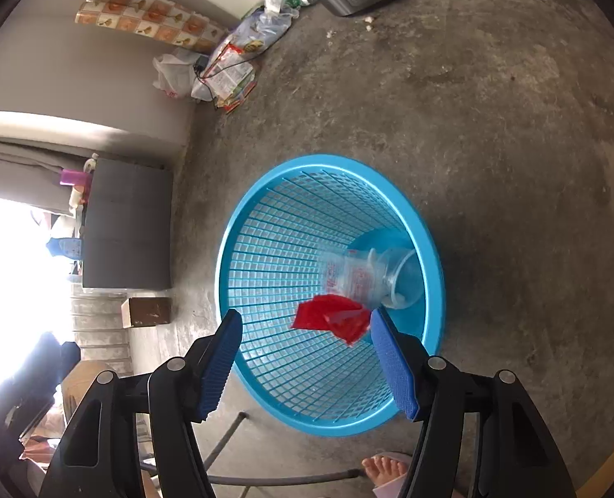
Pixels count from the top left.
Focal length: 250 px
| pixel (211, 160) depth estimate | 30.9 inches |
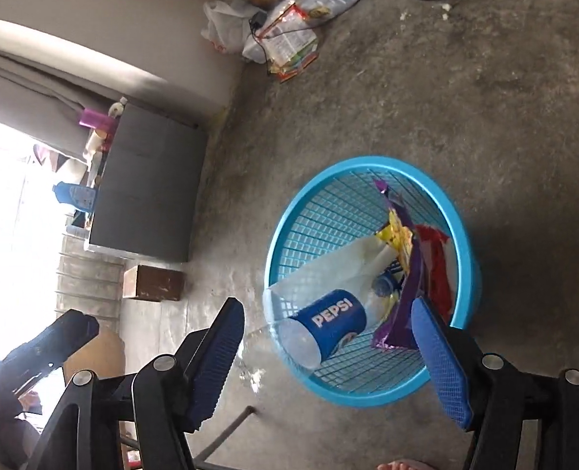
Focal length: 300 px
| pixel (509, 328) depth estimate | 12.2 inches |
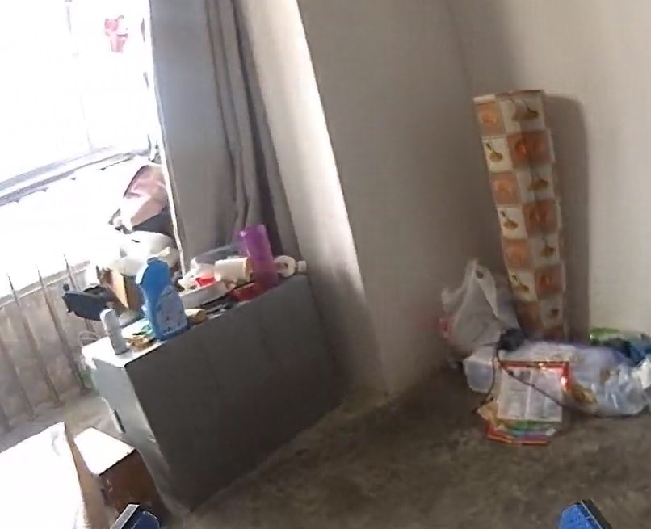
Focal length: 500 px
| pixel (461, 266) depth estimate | 57.6 inches |
